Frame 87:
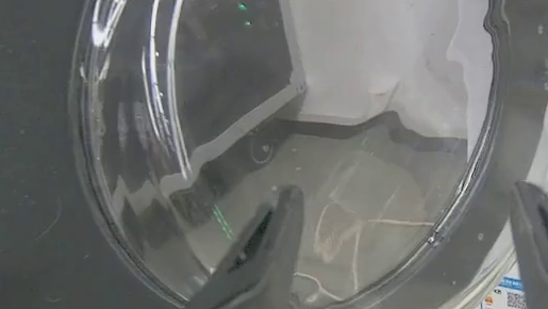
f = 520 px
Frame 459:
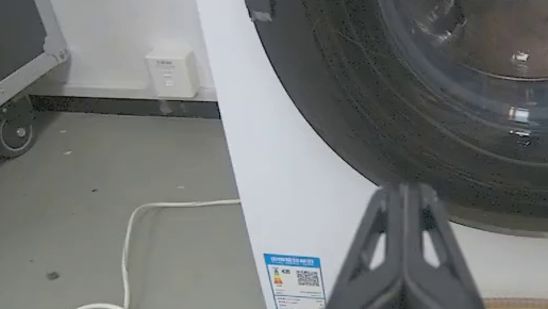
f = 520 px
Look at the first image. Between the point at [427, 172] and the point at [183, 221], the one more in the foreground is the point at [183, 221].
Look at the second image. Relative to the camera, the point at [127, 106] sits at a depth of 1336mm.
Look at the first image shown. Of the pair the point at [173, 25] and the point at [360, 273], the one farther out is the point at [360, 273].
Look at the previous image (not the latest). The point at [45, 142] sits 254mm from the camera.
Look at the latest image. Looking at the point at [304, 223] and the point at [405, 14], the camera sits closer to the point at [405, 14].
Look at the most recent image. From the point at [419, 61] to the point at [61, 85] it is 1083mm.
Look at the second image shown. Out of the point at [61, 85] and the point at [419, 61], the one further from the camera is the point at [61, 85].
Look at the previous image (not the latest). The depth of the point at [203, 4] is 251mm.
